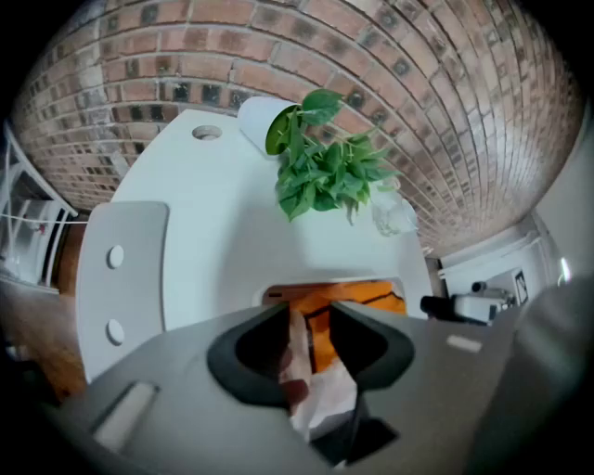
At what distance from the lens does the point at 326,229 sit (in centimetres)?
23.2

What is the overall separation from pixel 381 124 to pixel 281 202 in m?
0.339

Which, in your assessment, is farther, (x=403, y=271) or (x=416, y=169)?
(x=416, y=169)

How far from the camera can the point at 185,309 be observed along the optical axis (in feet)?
0.358

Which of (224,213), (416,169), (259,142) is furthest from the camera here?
(416,169)

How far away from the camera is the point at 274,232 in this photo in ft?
0.614

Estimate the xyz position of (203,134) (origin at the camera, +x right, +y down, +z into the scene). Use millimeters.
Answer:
(-190, -206, 211)

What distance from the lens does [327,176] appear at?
17.7 cm

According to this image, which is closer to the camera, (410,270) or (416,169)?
(410,270)

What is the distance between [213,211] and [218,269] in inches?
2.92

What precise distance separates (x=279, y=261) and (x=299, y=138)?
0.177 m

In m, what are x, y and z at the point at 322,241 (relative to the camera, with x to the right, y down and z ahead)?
(0.038, 0.007, 0.218)

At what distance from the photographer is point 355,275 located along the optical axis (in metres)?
0.223

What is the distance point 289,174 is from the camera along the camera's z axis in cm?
20.9

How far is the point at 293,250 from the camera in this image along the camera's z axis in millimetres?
190

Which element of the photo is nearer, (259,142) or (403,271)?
(259,142)

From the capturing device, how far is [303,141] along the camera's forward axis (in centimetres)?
18.5

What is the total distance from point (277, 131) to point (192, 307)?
0.883 feet

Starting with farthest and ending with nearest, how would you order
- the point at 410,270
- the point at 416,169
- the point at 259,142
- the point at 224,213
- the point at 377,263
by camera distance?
the point at 416,169 > the point at 410,270 > the point at 377,263 > the point at 259,142 > the point at 224,213

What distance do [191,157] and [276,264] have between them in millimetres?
211

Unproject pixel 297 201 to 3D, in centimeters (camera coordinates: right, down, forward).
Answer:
(-0.2, -5.4, 20.8)

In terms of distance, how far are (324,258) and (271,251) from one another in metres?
0.081

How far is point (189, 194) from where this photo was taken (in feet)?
0.497
